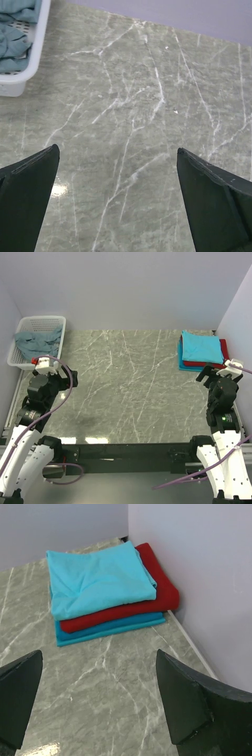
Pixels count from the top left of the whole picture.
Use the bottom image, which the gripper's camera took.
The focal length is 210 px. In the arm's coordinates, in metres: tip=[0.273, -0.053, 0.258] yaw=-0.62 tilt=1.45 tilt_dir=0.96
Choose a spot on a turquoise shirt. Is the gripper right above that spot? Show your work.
Turquoise shirt: pixel (96, 578)
Where the gripper would land: (117, 719)
Offset right in the picture ≈ -0.035 m
Offset up in the picture ≈ 0.266 m
Picture right, in the arm's axes = (cos(yaw), sin(yaw)) = (cos(-0.62), sin(-0.62)) = (0.814, -0.581)
Picture up, in the arm's axes = (-sin(yaw), cos(yaw)) = (0.581, 0.814)
Move = offset right × picture right + offset up × picture up = -0.035 × (0.814, -0.581) + 0.266 × (0.581, 0.814) = (0.126, 0.237) m
New position = tip + move = (0.273, -0.053) + (0.126, 0.237) = (0.399, 0.184) m
Distance to move = √(0.126² + 0.237²) = 0.268 m
Lined up (within 0.02 m)? 0.268 ≥ 0.02, so no
